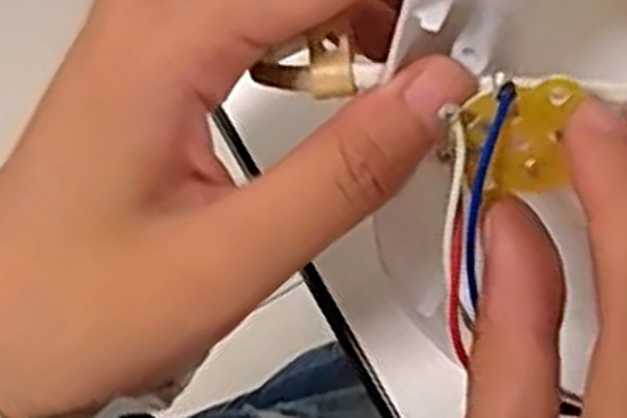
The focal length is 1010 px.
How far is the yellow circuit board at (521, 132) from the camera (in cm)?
18.5
